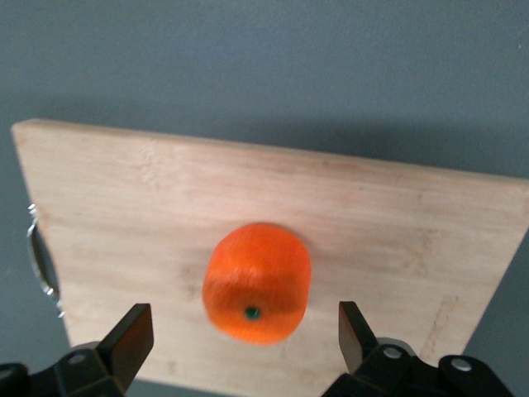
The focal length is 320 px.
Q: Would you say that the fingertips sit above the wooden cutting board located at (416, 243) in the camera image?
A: no
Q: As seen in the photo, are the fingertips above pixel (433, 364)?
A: yes
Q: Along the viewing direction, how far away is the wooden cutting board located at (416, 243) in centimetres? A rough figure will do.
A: about 21 cm
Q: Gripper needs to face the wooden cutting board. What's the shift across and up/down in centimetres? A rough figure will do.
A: right 11 cm, up 3 cm
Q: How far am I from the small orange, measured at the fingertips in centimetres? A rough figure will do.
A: about 2 cm
